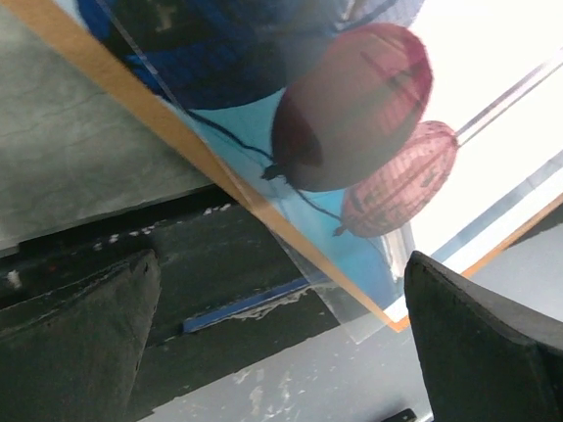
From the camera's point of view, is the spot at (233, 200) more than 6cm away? yes
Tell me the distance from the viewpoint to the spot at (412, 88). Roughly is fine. About 14cm from the camera.
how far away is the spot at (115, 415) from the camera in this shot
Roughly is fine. Depth: 12cm.
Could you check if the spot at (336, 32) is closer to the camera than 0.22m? yes
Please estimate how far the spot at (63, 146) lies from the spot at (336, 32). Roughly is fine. ~8cm
